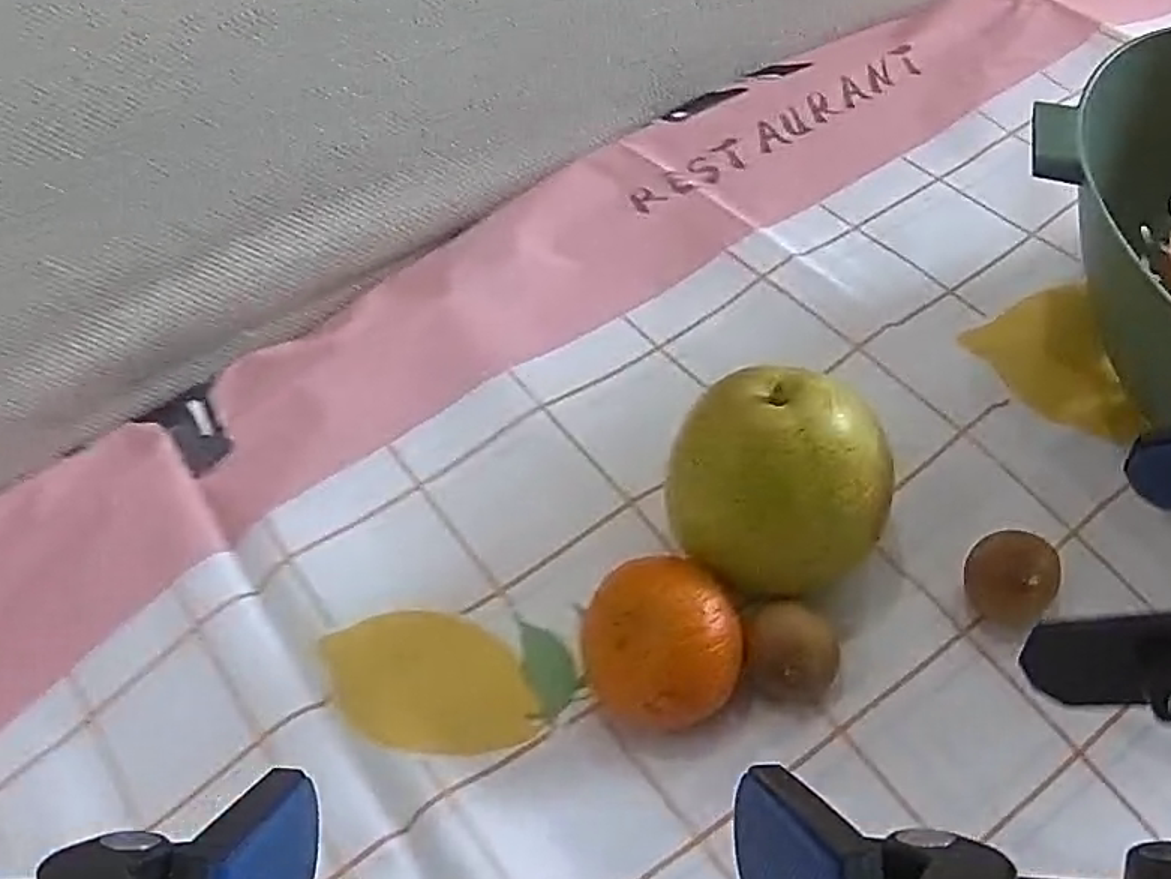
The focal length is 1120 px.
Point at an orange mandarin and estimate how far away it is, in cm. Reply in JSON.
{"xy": [658, 642], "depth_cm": 28.3}
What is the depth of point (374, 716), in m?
0.32
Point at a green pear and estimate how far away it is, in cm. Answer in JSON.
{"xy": [777, 459], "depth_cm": 27.5}
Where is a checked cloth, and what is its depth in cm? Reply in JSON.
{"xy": [456, 857], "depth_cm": 28.7}
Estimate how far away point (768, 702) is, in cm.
30.2
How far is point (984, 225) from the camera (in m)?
0.39
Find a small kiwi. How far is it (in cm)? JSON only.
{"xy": [789, 650], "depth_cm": 28.8}
